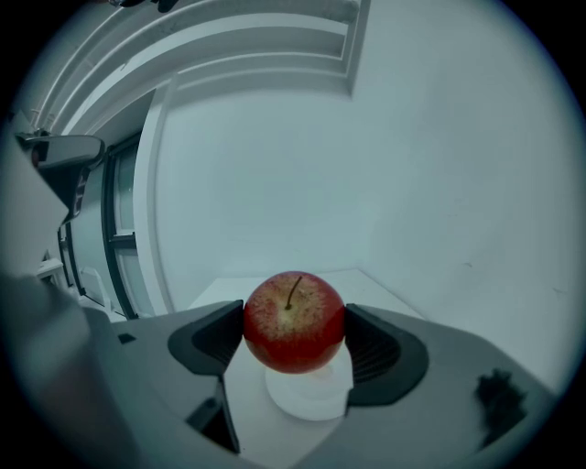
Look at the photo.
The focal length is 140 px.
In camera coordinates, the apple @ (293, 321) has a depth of 6 cm.
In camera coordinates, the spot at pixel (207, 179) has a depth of 46 cm.
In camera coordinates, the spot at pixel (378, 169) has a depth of 42 cm.
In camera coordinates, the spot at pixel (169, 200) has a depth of 46 cm.
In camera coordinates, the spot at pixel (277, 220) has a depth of 50 cm.
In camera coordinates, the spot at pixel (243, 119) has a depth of 45 cm.
